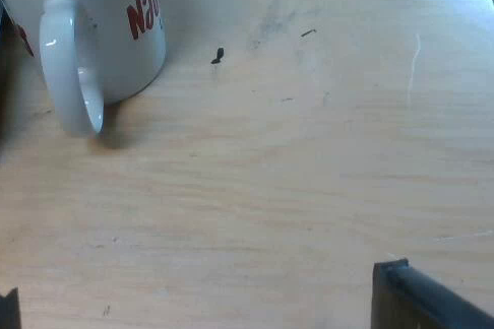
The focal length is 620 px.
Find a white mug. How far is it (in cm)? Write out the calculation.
Pixel: (103, 19)
Opposite edges: (21, 34), (160, 7)
Span in pixels = √((160 − 21)² + (34 − 7)²) = 142 px
Real span ≈ 7.5 cm
Depth = focal length × real span / span in pixels = 620 × 7.5 / 142 = 32.7 cm
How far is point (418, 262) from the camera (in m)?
0.286
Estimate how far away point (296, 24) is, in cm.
37.5
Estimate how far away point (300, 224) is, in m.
0.304
